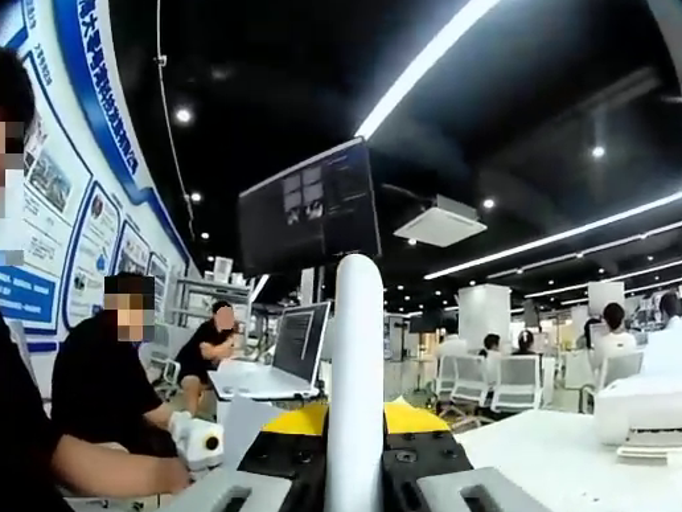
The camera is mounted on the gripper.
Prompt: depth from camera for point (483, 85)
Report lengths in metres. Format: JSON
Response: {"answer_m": 1.72}

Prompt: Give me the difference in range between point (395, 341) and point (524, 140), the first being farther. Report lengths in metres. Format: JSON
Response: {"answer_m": 2.95}

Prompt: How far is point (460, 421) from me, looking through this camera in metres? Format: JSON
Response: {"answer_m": 2.63}

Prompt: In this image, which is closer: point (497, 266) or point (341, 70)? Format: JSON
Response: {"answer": "point (341, 70)"}

